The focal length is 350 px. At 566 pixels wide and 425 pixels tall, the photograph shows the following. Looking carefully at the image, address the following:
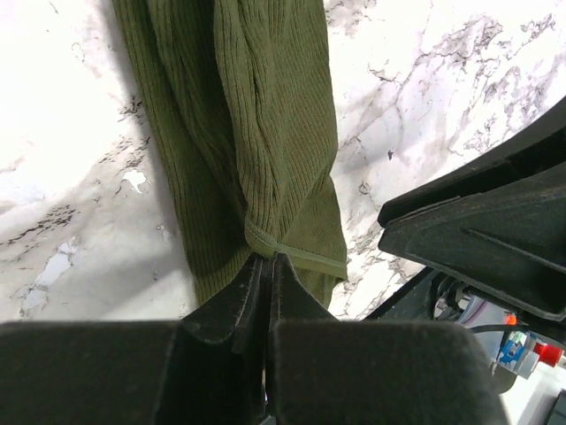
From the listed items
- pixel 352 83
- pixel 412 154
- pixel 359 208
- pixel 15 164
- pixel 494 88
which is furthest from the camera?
pixel 494 88

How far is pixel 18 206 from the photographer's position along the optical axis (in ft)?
0.352

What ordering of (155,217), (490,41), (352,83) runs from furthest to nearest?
1. (490,41)
2. (352,83)
3. (155,217)

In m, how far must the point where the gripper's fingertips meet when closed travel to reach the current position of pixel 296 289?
0.052

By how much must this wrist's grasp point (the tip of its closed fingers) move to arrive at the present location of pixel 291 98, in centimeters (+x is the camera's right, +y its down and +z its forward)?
(0.9, -7.1, 0.4)

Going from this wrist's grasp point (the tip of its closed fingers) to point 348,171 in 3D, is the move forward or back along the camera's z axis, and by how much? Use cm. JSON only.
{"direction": "forward", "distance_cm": 6.5}

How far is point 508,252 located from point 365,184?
10.0 cm

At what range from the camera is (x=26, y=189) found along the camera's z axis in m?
0.107

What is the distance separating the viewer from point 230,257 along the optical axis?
0.160 meters

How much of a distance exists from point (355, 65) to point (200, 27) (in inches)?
3.80

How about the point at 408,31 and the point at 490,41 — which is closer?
the point at 408,31

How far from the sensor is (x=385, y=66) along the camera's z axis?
0.205 m

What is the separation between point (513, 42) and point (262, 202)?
0.325 m

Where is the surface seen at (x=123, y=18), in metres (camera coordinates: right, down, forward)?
(-0.051, -0.063, 0.108)

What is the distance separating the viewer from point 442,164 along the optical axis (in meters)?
0.300

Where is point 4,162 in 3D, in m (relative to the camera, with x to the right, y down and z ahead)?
(-0.083, -0.016, 0.102)

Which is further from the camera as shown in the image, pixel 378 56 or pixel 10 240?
pixel 378 56

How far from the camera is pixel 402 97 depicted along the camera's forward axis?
0.746 feet

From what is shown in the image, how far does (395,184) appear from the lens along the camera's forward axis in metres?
0.257

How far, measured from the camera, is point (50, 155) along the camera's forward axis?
10.9 centimetres

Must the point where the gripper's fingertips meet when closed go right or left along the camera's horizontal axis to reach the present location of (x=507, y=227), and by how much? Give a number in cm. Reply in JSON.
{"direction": "right", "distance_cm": 9.8}

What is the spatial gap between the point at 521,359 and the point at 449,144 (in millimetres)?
771

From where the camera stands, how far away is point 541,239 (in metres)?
0.142

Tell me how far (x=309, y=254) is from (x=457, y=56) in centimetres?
19.8

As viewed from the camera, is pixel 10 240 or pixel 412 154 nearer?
pixel 10 240

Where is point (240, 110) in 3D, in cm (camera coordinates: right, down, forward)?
(-1.6, -3.8, 12.4)

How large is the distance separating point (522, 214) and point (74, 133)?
0.549ft
